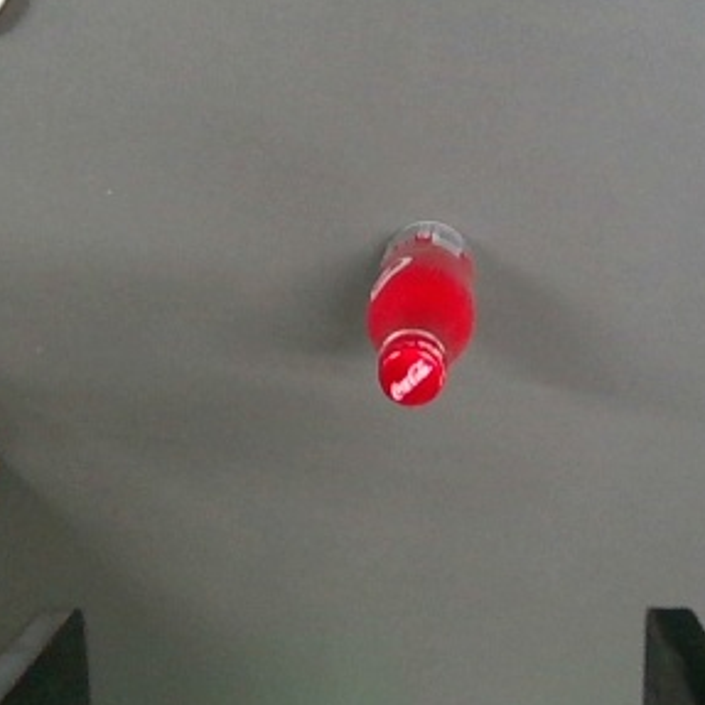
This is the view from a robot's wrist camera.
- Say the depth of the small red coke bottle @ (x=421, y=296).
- 42 centimeters.
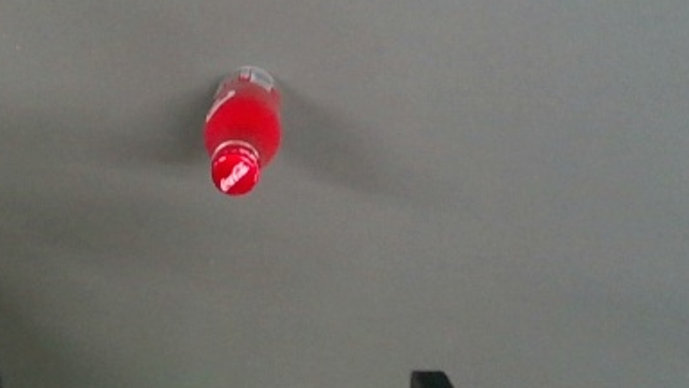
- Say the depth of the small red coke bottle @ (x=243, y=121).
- 43 centimeters.
